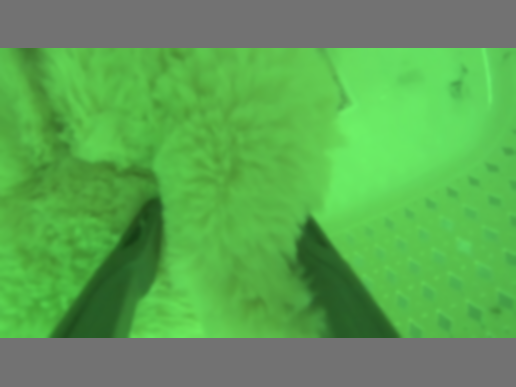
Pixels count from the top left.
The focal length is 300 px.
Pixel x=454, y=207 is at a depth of 17.5cm.
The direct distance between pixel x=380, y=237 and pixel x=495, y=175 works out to 6.9cm.
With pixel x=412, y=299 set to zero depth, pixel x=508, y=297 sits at -2.5cm.
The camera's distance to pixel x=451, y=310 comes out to 14.3cm.
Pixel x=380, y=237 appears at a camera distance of 19.4cm.
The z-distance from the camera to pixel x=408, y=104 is 17.5cm.
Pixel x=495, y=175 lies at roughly 16.7cm from the camera.
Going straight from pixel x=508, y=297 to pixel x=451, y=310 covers 2.3cm.
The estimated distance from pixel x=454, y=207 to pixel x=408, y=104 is 6.4cm.
